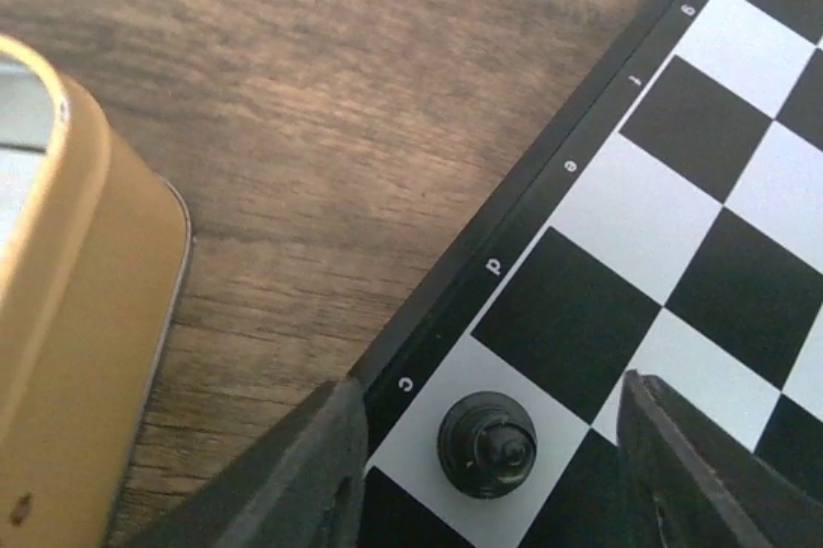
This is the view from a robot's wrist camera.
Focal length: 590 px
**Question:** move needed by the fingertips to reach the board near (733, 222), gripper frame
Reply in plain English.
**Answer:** Should be 5.9 cm to the right, 0.5 cm up and 5.7 cm forward.

